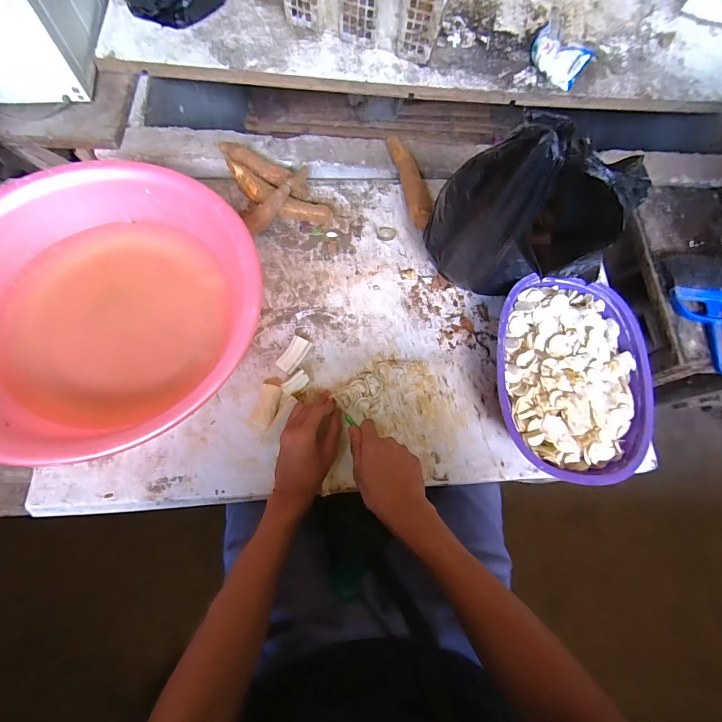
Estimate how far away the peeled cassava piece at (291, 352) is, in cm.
57.0
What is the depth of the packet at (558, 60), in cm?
76.2
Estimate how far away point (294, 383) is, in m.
0.538
